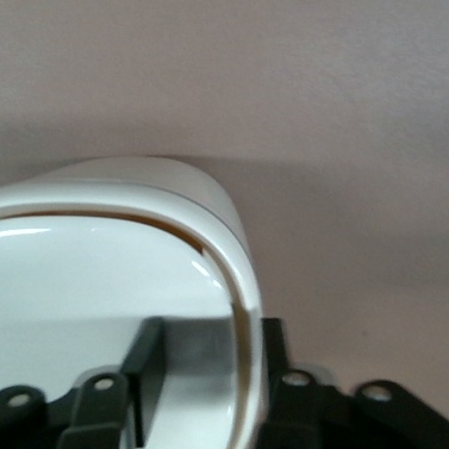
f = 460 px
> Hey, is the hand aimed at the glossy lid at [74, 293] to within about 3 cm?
no
